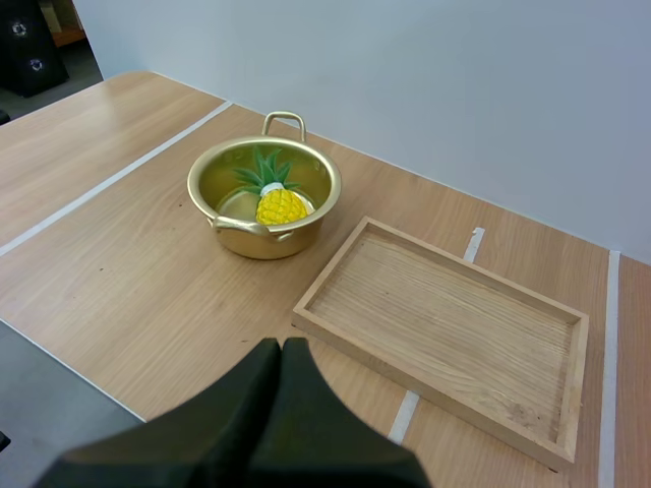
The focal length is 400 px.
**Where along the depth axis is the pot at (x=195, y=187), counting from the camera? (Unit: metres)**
Approx. 0.415 metres.

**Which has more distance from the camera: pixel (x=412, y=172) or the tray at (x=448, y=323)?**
Pixel (x=412, y=172).

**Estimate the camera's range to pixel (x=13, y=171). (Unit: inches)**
Approx. 19.9 inches.

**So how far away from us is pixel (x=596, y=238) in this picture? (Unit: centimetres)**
Approx. 50.2 centimetres.

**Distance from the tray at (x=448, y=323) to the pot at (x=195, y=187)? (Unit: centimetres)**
Approx. 29.7 centimetres.

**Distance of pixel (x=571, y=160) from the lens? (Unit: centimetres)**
Approx. 45.7 centimetres.

